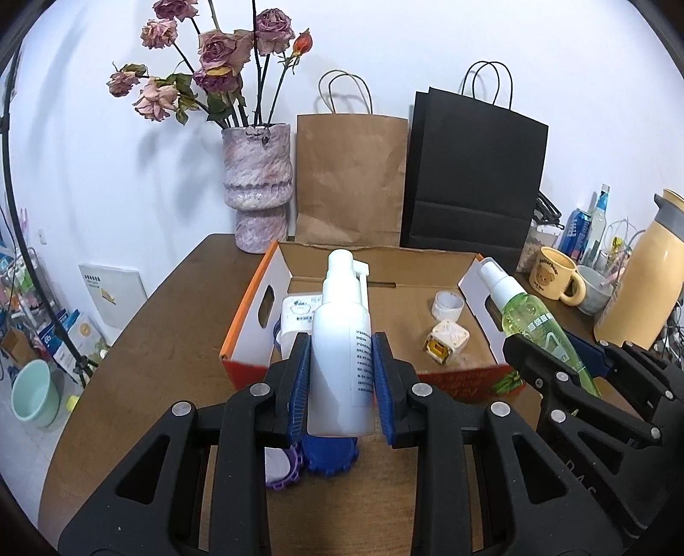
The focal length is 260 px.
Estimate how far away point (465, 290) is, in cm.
39.6
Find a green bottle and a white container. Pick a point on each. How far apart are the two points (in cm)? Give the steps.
Green bottle: pixel (526, 315), depth ≈ 12.1 cm
White container: pixel (340, 381), depth ≈ 9.6 cm
Gap across the image ≈ 10.7 cm
Depth gap = 12.1 − 9.6 = 2.5 cm
Total distance = √(gap across the image² + depth gap²) = √(10.7² + 2.5²) = 11.0 cm
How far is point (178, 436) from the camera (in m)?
0.049
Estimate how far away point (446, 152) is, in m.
0.372
